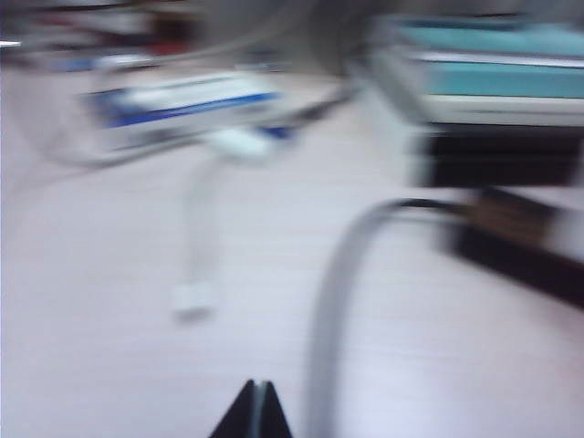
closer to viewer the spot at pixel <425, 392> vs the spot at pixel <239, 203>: the spot at pixel <425, 392>
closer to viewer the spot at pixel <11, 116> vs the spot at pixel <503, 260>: the spot at pixel <503, 260>
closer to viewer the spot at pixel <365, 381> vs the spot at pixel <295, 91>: the spot at pixel <365, 381>
